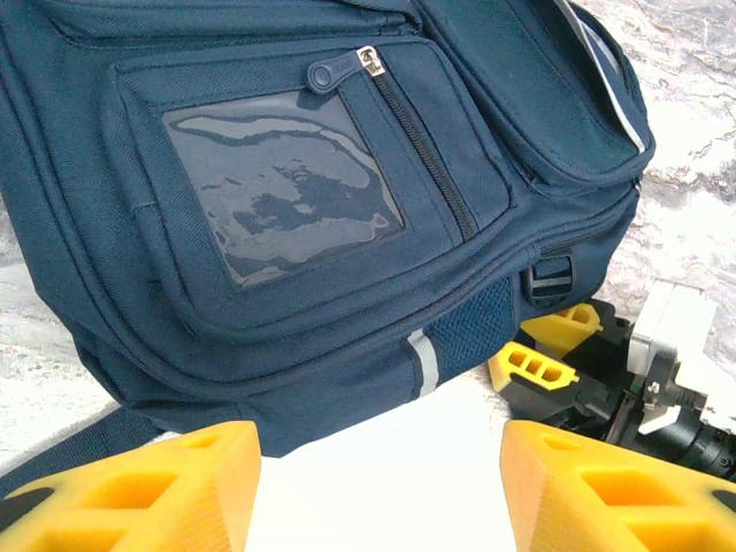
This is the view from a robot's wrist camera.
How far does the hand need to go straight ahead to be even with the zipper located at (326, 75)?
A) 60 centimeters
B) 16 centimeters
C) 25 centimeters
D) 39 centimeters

B

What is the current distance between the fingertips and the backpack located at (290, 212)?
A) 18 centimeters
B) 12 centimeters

B

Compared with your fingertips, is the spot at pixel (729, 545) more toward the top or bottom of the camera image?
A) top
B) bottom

B

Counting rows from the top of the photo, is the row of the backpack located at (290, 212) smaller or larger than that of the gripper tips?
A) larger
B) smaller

B

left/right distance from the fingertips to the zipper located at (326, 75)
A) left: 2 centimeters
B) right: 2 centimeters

A

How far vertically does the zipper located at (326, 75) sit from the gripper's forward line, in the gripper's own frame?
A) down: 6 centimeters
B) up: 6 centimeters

B

